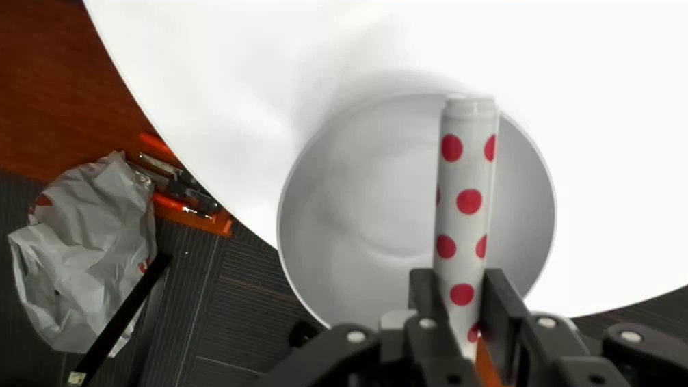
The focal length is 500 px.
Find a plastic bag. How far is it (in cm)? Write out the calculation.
Position in the image: (88, 254)
Endpoints: (28, 318), (139, 172)
Apparent span = √((139 - 28)² + (318 - 172)²) = 183 px
Actual span ≈ 35.0 cm
Depth = focal length · actual span / apparent span = 500 · 35.0 / 183 = 95.6 cm
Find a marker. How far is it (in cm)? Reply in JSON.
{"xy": [467, 197], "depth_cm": 15.2}
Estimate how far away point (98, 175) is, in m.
1.002
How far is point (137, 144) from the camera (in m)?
1.071
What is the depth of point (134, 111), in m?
1.041
